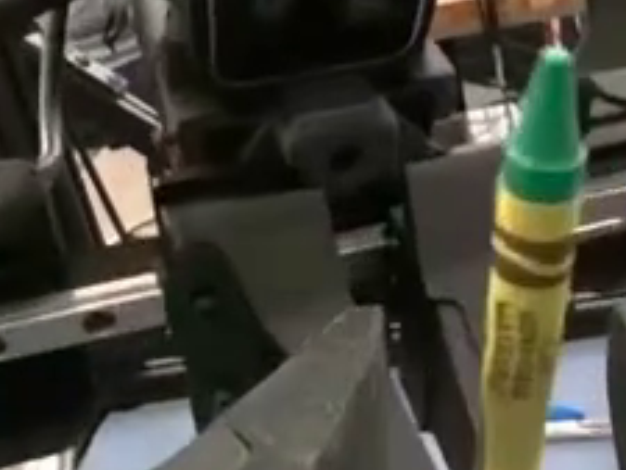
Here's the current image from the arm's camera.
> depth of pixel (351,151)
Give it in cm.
18.3 centimeters
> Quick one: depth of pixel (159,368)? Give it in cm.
58.8 centimeters
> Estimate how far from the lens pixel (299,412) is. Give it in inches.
3.1 inches
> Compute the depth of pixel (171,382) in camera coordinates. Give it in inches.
23.1 inches
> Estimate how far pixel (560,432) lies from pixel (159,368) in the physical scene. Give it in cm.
25.9 centimeters
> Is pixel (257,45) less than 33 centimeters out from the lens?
Yes
